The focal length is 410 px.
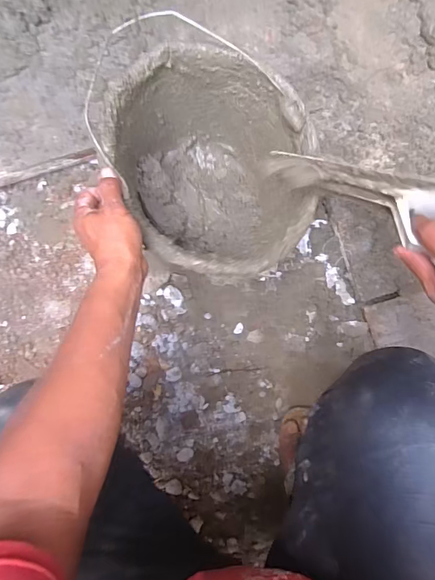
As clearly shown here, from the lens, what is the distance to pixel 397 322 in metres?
0.664

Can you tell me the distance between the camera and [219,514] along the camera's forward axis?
74.9 cm

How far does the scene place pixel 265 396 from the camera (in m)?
0.745

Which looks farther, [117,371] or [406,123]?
[406,123]

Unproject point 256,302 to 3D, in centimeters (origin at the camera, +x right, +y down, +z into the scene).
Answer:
(7.1, 2.2, 74.2)

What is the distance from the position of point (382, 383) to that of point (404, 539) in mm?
113

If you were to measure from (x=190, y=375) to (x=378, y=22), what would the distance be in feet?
2.293

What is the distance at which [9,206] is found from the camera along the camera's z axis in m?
0.788

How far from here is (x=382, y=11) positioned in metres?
0.676

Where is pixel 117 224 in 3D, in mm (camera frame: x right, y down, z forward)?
(-108, -71, 444)

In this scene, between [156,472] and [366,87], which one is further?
[156,472]

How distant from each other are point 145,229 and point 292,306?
0.338 meters

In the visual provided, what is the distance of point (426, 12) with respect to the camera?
2.116ft

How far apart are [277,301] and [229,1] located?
53.0cm

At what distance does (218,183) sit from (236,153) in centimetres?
6.1

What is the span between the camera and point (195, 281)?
75.8cm

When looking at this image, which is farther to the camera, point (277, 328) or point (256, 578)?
point (277, 328)

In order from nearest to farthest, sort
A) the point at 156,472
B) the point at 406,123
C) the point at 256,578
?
the point at 256,578
the point at 406,123
the point at 156,472

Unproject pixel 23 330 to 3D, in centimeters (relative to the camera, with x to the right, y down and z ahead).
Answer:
(-36.4, 7.6, 77.0)

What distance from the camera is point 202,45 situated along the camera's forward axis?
0.533 m

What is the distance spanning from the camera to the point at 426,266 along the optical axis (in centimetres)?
41.9

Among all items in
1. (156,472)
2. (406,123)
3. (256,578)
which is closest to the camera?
(256,578)

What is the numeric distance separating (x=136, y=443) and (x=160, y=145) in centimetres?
53.2
